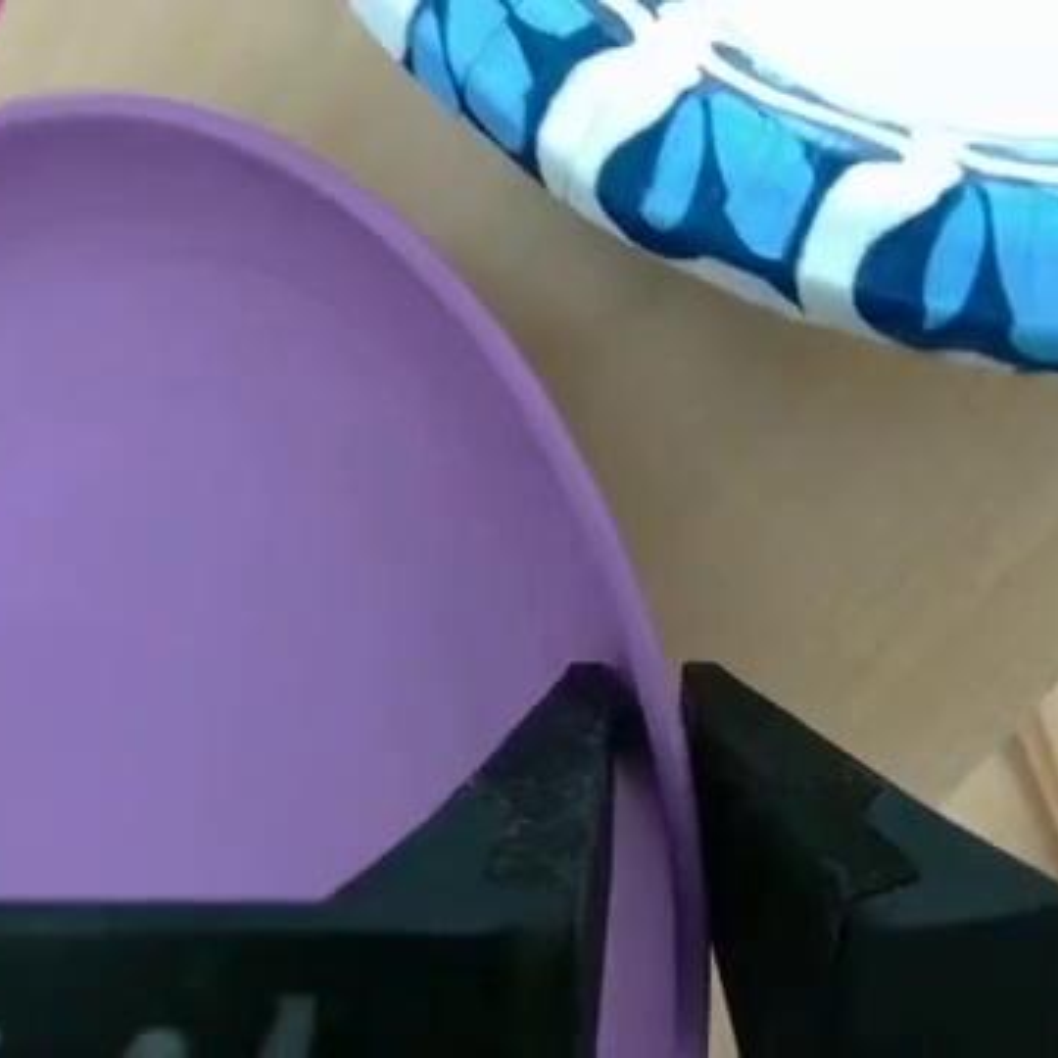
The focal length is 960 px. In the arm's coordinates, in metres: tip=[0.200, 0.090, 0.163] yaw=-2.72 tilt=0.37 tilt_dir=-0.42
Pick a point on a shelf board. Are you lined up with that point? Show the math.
Shelf board: at (956, 504)
Where the gripper would land: (684, 654)
Error right in the picture ~ 0.035 m
Error up in the picture ~ 0.022 m
Picture right, in the arm's axes = (cos(yaw), sin(yaw)) = (cos(-2.72), sin(-2.72)) = (-0.912, -0.409)
Picture up, in the arm's axes = (-sin(yaw), cos(yaw)) = (0.409, -0.912)
Move = error right * picture right + error up * picture up = 0.035 * (-0.912, -0.409) + 0.022 * (0.409, -0.912) = (-0.023, -0.034) m
New position = tip + move = (0.200, 0.090) + (-0.023, -0.034) = (0.177, 0.056) m
Length of the move = sqrt((-0.023)**2 + (-0.034)**2) = 0.041 m
Lined up (within 0.02 m)? 0.041 >= 0.02, so no
